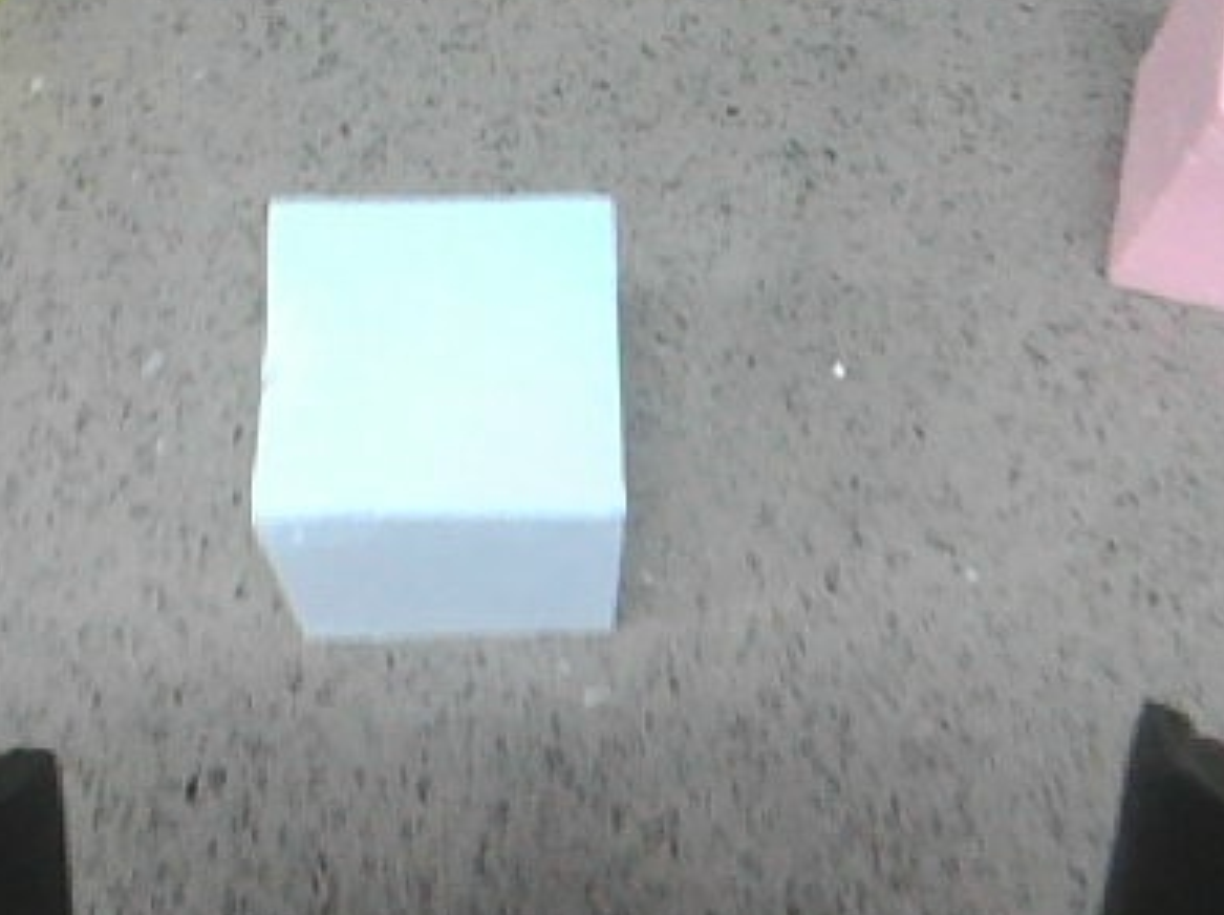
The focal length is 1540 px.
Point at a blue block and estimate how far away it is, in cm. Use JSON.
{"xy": [442, 470], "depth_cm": 24.5}
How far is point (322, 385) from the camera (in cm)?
25.1
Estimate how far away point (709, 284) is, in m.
0.33
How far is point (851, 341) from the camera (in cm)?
32.7
